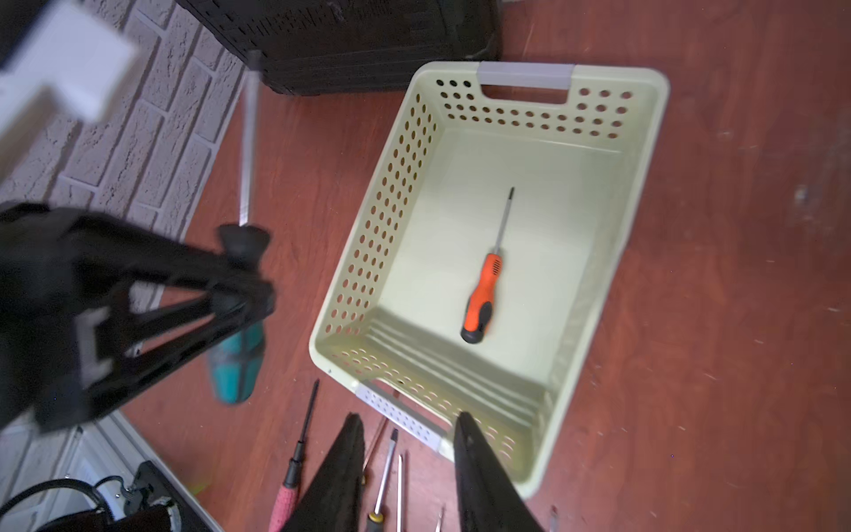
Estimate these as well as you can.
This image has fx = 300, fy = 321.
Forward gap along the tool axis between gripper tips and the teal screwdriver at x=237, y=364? 0.060 m
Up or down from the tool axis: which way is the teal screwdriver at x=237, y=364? down
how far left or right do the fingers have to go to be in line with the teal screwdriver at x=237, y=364 left 0.098 m
